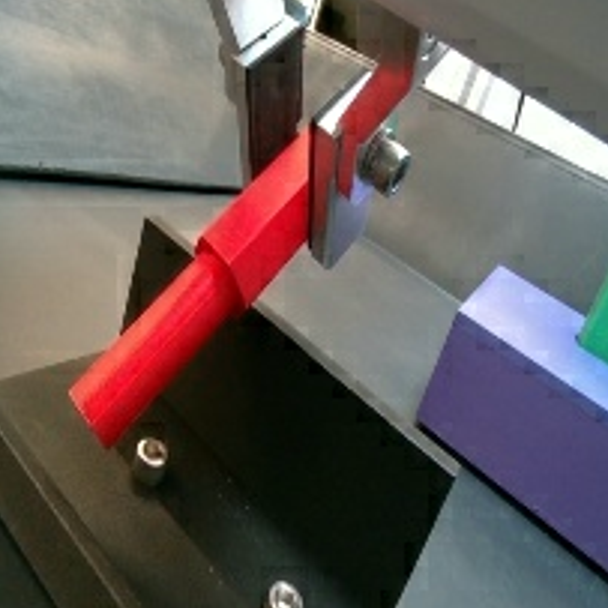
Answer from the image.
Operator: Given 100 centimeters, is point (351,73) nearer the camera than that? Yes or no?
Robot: Yes
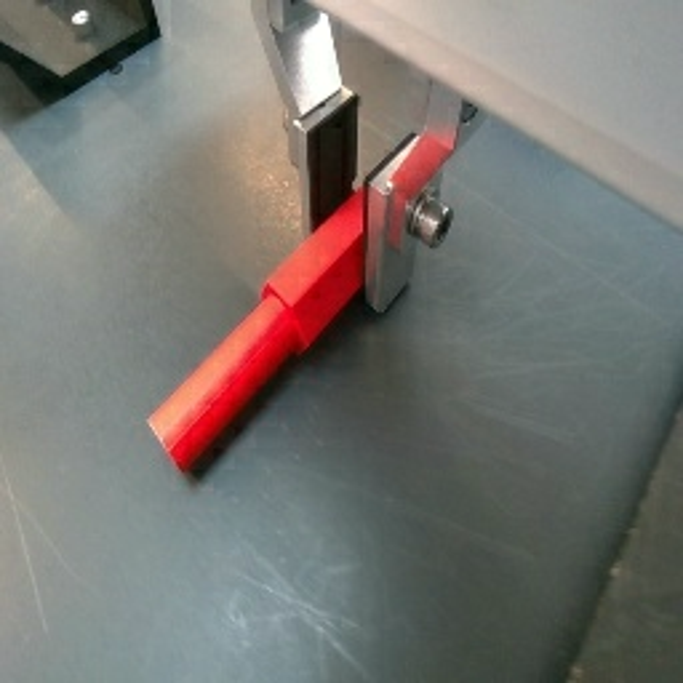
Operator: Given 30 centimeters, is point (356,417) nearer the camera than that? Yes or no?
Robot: Yes
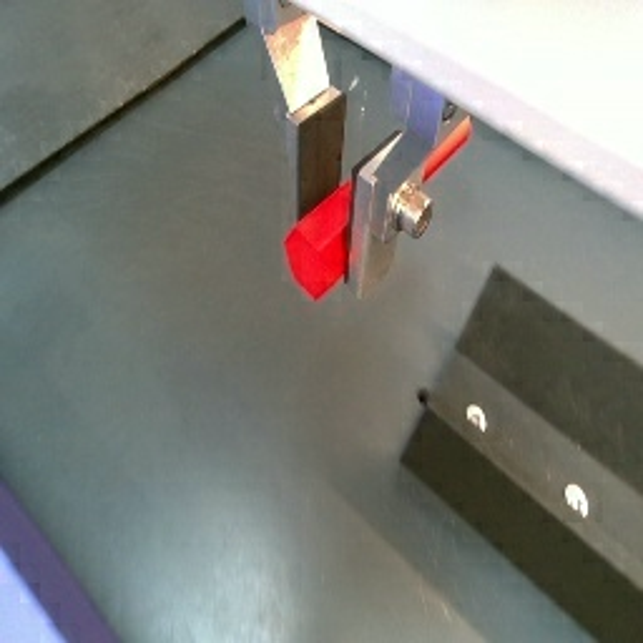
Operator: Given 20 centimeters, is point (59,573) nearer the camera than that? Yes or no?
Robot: Yes
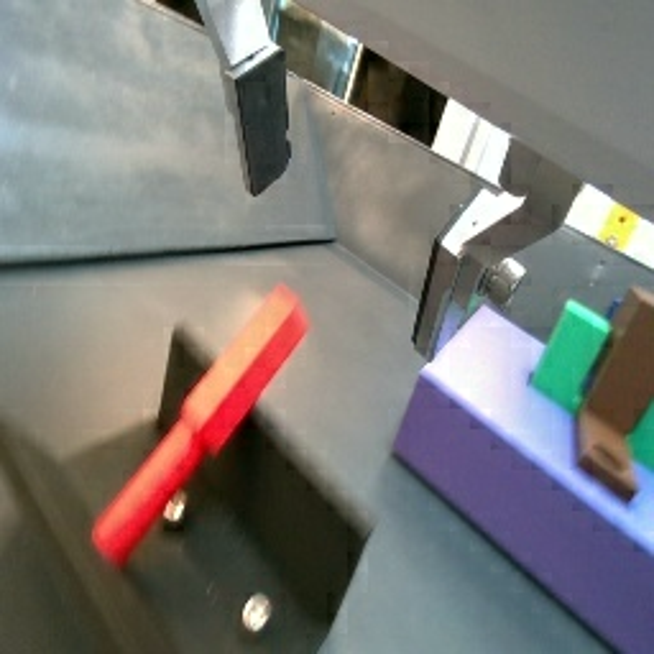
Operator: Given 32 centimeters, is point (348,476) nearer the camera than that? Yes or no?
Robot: Yes
